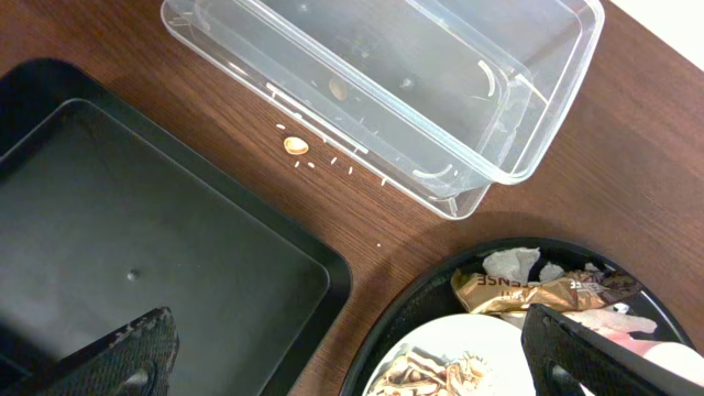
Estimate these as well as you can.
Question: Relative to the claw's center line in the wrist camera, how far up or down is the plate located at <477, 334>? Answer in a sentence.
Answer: That's 151 mm down, gripper frame.

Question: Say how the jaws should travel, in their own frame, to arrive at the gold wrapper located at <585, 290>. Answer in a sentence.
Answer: Move 186 mm right, 119 mm down and 152 mm forward.

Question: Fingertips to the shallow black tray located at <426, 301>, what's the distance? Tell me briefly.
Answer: Something like 219 mm.

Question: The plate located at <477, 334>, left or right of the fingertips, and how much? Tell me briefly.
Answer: For the plate located at <477, 334>: 100 mm right.

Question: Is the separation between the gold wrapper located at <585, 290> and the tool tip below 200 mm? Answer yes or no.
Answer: No.

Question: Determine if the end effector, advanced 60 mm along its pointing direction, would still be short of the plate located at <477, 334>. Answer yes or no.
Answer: Yes.

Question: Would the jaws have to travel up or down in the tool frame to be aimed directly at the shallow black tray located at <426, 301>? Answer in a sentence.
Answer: Move the gripper down.

